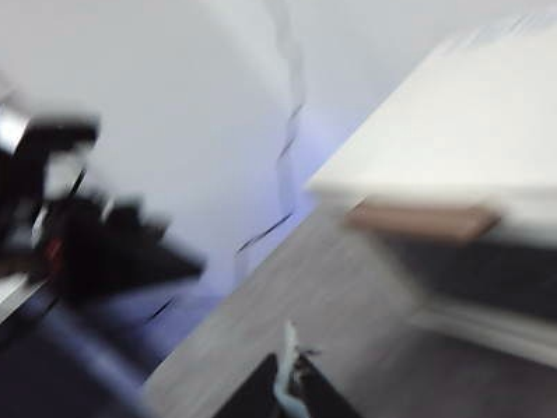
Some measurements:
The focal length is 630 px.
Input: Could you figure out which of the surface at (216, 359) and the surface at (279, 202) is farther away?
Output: surface at (279, 202)
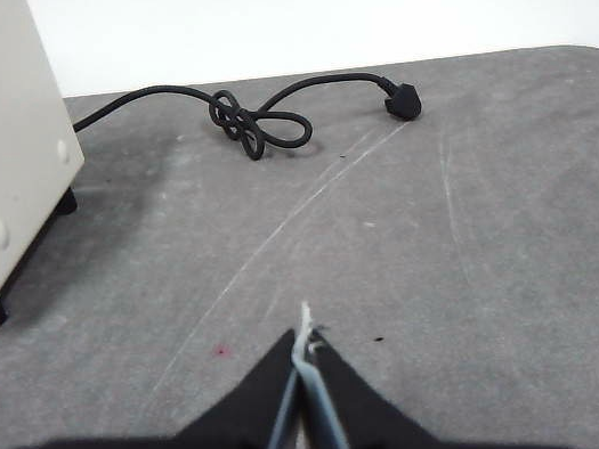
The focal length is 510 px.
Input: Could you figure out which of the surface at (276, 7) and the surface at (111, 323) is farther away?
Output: surface at (276, 7)
